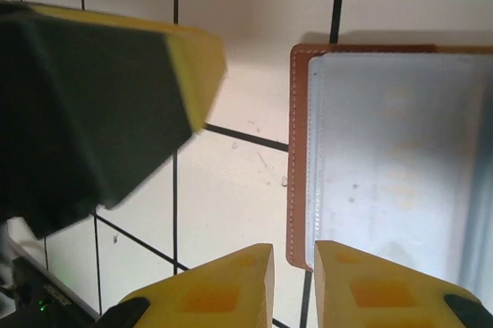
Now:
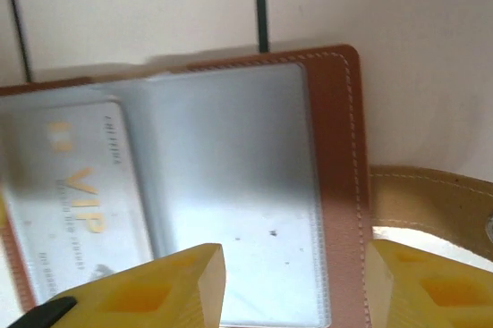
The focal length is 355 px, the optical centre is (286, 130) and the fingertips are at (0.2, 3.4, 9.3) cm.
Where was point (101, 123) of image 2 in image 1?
[453, 97]
